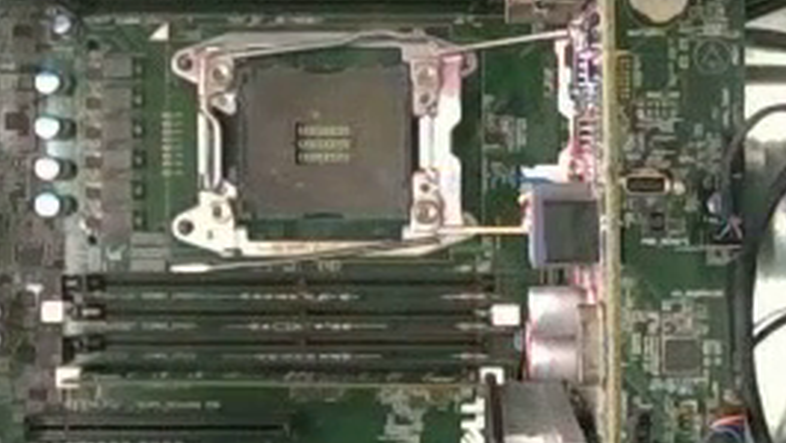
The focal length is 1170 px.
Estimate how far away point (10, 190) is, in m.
0.395
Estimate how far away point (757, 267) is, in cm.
40.5
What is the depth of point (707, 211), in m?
0.397
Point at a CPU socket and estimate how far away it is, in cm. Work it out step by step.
Position in the image: (326, 131)
Edges: (199, 144), (450, 144)
Apparent size = 450 - 199 = 251 px
Actual size ≈ 8.5 cm
Depth = focal length · actual size / apparent size = 1170 · 8.5 / 251 = 39.6 cm
